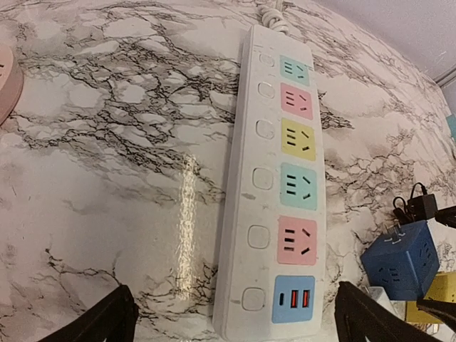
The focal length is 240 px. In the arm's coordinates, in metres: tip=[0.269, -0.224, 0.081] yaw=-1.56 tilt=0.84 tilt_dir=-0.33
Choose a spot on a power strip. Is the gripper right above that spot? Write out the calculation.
Power strip: at (269, 290)
Going straight down, the gripper lands at: (199, 284)
Offset right in the picture ≈ 0.041 m
Offset up in the picture ≈ -0.003 m
Picture right, in the arm's axes = (cos(yaw), sin(yaw)) = (cos(-1.56), sin(-1.56)) = (0.011, -1.000)
Picture up, in the arm's axes = (-sin(yaw), cos(yaw)) = (1.000, 0.011)
Move = offset right × picture right + offset up × picture up = 0.041 × (0.011, -1.000) + (-0.003) × (1.000, 0.011) = (-0.003, -0.041) m
Goal = tip + move = (0.269, -0.224) + (-0.003, -0.041) = (0.266, -0.265) m
Distance to move = √((-0.003)² + (-0.041)²) = 0.041 m
Lined up (within 0.02 m)? 0.041 ≥ 0.02, so no
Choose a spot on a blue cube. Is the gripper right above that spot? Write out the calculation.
Blue cube: at (401, 263)
Going straight down, the gripper lands at: (199, 284)
Offset right in the picture ≈ 0.174 m
Offset up in the picture ≈ -0.001 m
Picture right, in the arm's axes = (cos(yaw), sin(yaw)) = (cos(-1.56), sin(-1.56)) = (0.011, -1.000)
Picture up, in the arm's axes = (-sin(yaw), cos(yaw)) = (1.000, 0.011)
Move = offset right × picture right + offset up × picture up = 0.174 × (0.011, -1.000) + (-0.001) × (1.000, 0.011) = (0.001, -0.174) m
Goal = tip + move = (0.269, -0.224) + (0.001, -0.174) = (0.270, -0.398) m
Distance to move = √(0.001² + (-0.174)²) = 0.174 m
Lined up (within 0.02 m)? 0.174 ≥ 0.02, so no
